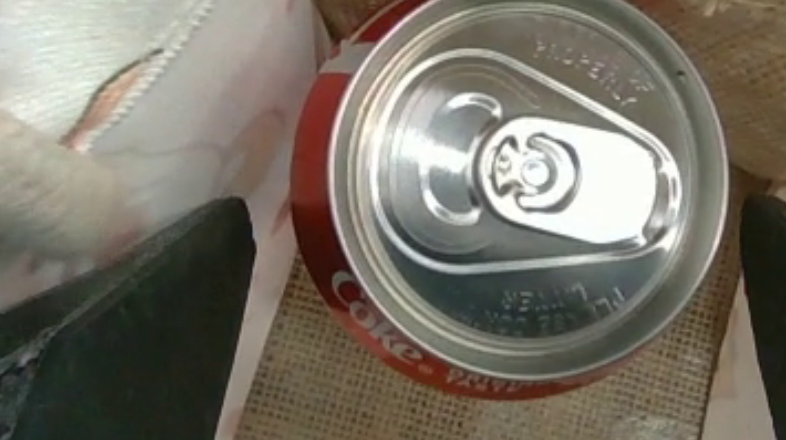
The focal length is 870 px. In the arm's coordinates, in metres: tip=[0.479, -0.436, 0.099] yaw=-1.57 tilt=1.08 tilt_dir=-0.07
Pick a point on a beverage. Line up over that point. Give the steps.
Beverage: at (523, 177)
Where the gripper would land: (491, 211)
Gap right in the image ~ 0.000 m
Gap up in the image ~ 0.002 m
Image right, in the arm's axes = (cos(yaw), sin(yaw)) = (cos(-1.57), sin(-1.57)) = (0.001, -1.000)
Image up, in the arm's axes = (-sin(yaw), cos(yaw)) = (1.000, 0.001)
Move = gap right * image right + gap up * image up = 0.000 * (0.001, -1.000) + 0.002 * (1.000, 0.001) = (0.002, 0.000) m
New position = tip + move = (0.479, -0.436) + (0.002, 0.000) = (0.481, -0.436) m
Length of the move = sqrt(0.002**2 + 0.000**2) = 0.002 m
Lined up to begin with (within 0.02 m)? 0.002 < 0.02, so yes
